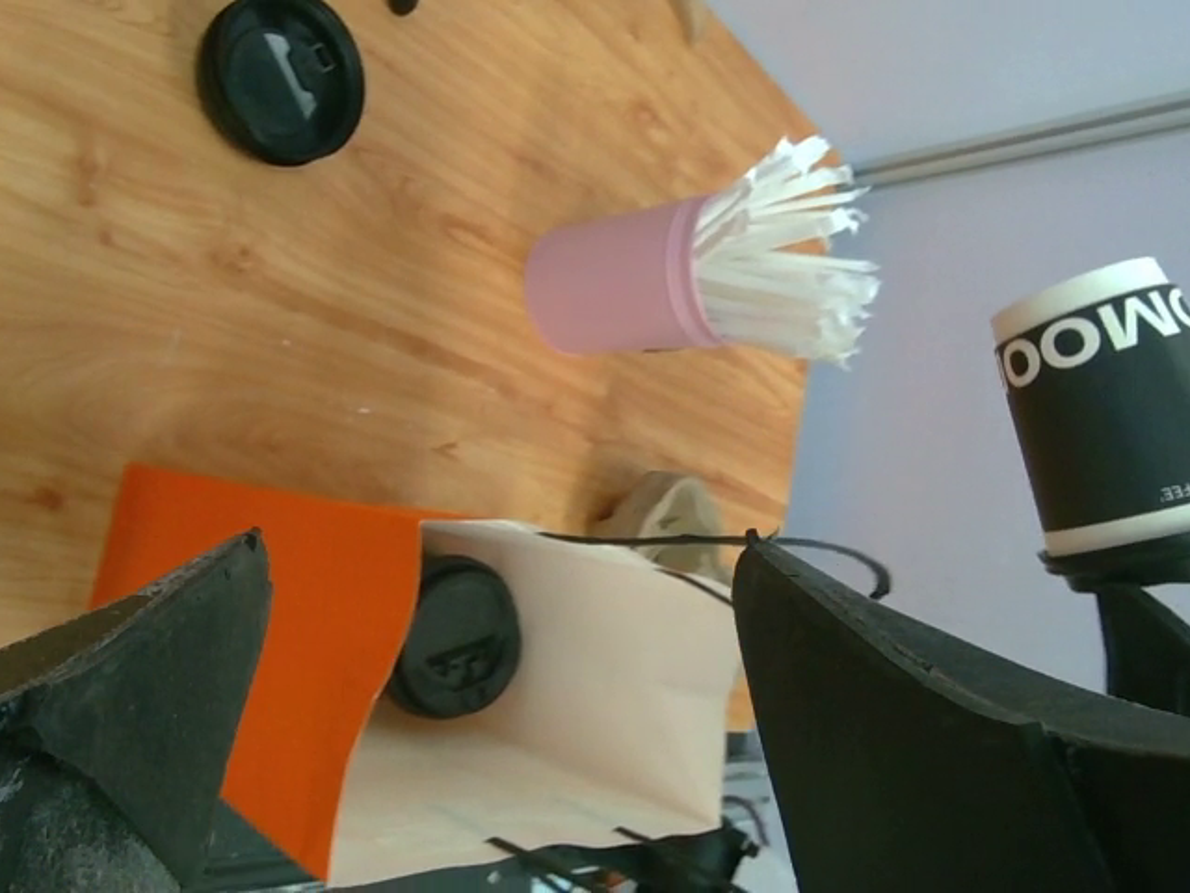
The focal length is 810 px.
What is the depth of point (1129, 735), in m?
0.063
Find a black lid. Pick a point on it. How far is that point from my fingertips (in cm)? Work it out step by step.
Where the fingertips would meet: pixel (501, 548), depth: about 14.9 cm
Black lid: pixel (277, 51), depth: about 45.4 cm
Forward = object depth - fingertip depth = 45.4 - 14.9 = 30.5 cm
Right of the fingertips: about -13.0 cm
Down from the fingertips: about -24.7 cm
Distance = sqrt(forward^2 + right^2 + down^2) = sqrt(30.5^2 + (-13.0)^2 + (-24.7)^2) = 41.3 cm
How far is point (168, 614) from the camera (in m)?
0.102
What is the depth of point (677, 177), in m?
0.770
